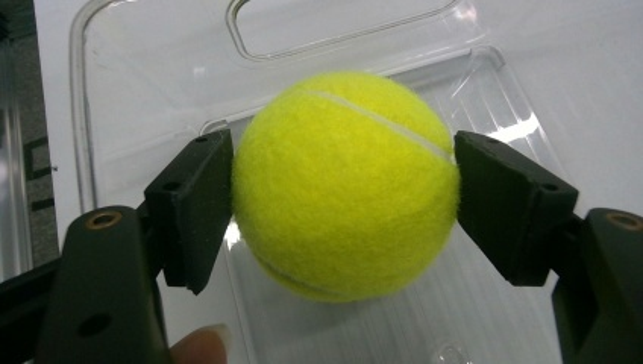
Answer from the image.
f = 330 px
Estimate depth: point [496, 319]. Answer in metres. 0.125 m
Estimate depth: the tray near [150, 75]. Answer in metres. 0.167 m
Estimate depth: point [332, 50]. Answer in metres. 0.157 m
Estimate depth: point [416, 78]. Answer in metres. 0.151 m
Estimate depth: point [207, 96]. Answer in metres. 0.159 m
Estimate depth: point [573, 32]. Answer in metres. 0.158 m
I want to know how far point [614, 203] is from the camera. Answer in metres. 0.137 m
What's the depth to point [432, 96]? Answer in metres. 0.149 m
